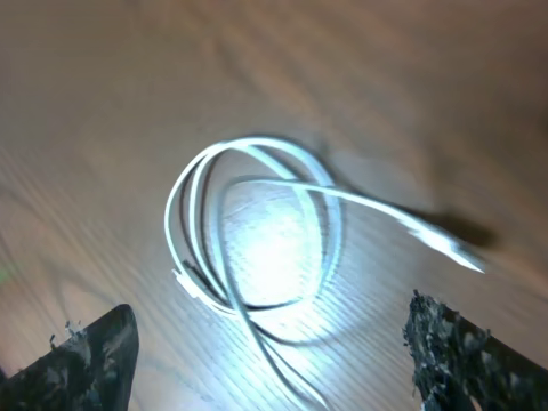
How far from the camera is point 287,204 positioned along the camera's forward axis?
20.7cm

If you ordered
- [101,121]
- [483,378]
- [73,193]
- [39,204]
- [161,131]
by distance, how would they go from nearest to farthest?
[483,378], [161,131], [101,121], [73,193], [39,204]

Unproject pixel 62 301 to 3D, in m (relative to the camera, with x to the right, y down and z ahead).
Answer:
(-0.183, 0.083, 0.312)

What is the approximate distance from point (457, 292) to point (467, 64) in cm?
10.3

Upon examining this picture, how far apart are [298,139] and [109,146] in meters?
0.145

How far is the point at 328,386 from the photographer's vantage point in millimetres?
213

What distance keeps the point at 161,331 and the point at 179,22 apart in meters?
0.208

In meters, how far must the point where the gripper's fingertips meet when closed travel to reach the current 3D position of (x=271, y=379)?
0.153

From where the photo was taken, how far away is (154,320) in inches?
10.46

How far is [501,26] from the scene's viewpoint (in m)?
0.154

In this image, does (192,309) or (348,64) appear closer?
(348,64)

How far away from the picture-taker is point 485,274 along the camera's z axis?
0.170 m

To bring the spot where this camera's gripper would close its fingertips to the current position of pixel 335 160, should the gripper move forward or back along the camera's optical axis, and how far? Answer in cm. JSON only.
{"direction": "forward", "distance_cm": 9.7}

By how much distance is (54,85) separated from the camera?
0.276 meters

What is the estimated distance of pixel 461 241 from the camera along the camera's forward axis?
0.172 meters

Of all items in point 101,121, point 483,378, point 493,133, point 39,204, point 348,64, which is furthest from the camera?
point 39,204

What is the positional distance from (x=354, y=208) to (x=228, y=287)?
0.095 metres

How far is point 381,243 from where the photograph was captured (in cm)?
18.8

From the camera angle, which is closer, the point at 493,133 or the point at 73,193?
the point at 493,133

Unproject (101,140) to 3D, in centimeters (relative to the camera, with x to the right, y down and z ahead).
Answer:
(-12.5, -4.7, 26.3)

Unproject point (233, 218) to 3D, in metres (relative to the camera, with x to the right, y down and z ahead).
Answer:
(-0.025, 0.008, 0.223)

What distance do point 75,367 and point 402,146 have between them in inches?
6.21

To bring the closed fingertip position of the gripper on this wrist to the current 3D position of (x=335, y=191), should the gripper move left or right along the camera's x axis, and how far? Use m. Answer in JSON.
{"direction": "right", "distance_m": 0.035}

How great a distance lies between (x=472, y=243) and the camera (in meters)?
0.170

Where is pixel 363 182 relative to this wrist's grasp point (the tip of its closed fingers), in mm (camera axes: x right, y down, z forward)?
(48, -46, 92)

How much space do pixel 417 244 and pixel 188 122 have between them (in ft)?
0.485

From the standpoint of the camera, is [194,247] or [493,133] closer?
[493,133]
